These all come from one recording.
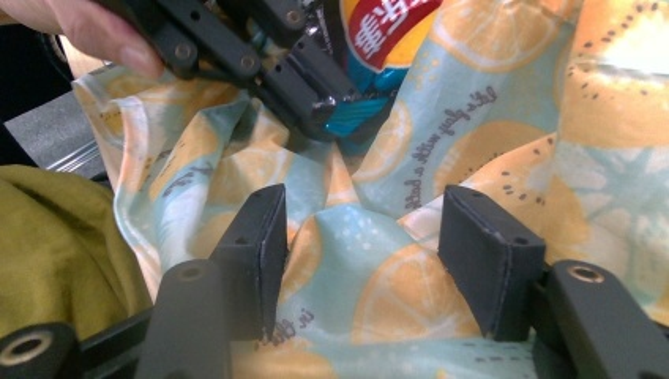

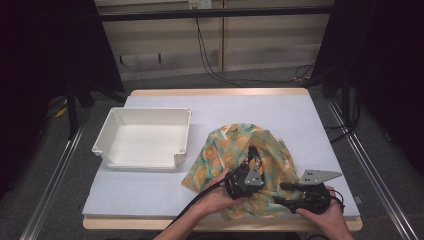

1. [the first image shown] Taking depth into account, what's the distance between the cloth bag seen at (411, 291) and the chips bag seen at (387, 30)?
Approx. 10.1 cm
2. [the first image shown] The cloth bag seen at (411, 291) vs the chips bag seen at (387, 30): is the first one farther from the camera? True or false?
False
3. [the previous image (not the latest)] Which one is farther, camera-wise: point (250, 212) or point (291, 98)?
Point (291, 98)
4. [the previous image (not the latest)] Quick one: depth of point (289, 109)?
Approx. 14.1 cm
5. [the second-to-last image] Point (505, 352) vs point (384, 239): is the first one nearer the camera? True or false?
True
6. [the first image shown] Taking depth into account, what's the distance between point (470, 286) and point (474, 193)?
Approx. 2.4 cm
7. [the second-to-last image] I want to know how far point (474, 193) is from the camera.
Approx. 8.8 cm
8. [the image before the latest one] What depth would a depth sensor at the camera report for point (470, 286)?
Approx. 7.9 cm
